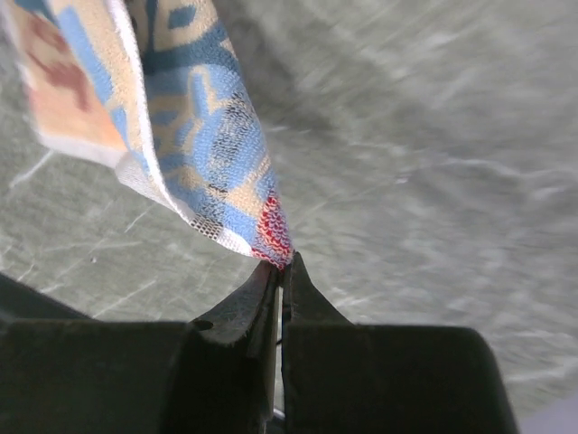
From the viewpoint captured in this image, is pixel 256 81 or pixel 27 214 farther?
pixel 27 214

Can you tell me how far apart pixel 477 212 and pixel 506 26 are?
0.113 metres

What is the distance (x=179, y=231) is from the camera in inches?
10.92

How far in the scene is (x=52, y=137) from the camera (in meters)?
0.249

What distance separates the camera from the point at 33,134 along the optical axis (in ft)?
0.821

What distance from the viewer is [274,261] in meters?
0.127

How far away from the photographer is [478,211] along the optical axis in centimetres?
24.1

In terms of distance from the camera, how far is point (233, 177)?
0.437 feet

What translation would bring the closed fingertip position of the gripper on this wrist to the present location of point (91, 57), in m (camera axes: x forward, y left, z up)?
(0.000, 0.081, 0.085)

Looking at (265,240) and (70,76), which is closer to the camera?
(265,240)

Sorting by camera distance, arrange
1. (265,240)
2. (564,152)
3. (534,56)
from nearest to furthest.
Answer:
1. (265,240)
2. (534,56)
3. (564,152)

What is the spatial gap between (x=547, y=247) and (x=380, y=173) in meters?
0.132

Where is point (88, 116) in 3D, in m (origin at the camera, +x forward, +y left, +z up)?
(0.228, 0.135, 0.064)

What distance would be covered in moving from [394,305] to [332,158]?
0.447ft

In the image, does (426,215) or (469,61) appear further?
(426,215)

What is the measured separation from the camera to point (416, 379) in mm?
31

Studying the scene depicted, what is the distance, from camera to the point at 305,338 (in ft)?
0.108

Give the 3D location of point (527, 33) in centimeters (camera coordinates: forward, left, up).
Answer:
(18.7, -12.3, 9.7)

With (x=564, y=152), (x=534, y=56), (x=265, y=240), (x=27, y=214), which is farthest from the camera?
(x=27, y=214)

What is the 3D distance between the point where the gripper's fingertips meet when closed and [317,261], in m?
0.131

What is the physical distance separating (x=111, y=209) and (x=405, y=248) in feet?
0.742

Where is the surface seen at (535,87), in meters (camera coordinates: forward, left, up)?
(0.199, -0.136, 0.072)

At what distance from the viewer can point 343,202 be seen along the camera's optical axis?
249mm

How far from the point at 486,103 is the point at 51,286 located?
38.3cm

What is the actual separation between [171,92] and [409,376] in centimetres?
14.5

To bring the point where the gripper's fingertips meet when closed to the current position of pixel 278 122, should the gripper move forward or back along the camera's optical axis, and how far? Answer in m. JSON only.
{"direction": "forward", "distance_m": 0.077}

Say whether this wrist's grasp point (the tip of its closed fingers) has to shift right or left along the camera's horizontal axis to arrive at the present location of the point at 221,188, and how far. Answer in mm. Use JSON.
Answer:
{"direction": "left", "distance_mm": 23}
